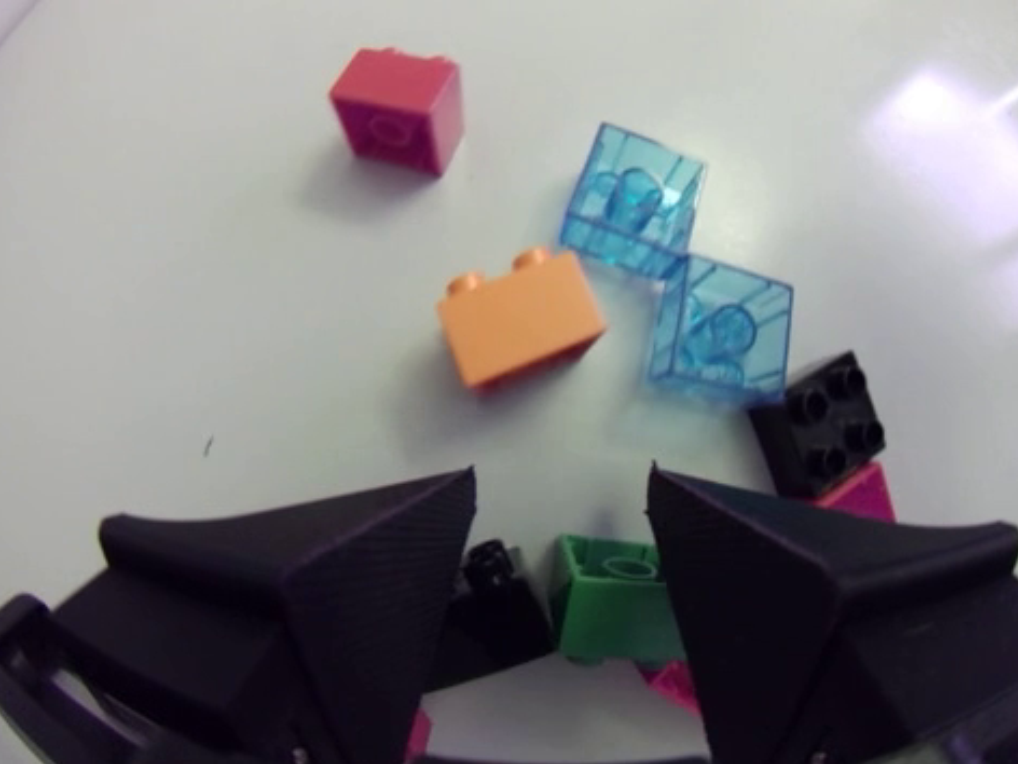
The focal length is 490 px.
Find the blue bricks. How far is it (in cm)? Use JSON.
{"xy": [633, 195], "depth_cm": 12.1}
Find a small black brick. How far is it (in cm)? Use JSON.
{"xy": [499, 609], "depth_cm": 9.3}
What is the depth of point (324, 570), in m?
0.053
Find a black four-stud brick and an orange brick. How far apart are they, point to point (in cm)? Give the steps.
Black four-stud brick: at (818, 415), depth ≈ 11.5 cm
Orange brick: at (518, 318), depth ≈ 10.0 cm
Offset in the image plane ≈ 8.0 cm
Depth offset = 11.5 − 10.0 = 1.5 cm
Total distance = √(offset in the image plane² + depth offset²) = √(8.0² + 1.5²) = 8.1 cm
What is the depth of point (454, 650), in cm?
9.8
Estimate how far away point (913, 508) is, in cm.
13.5
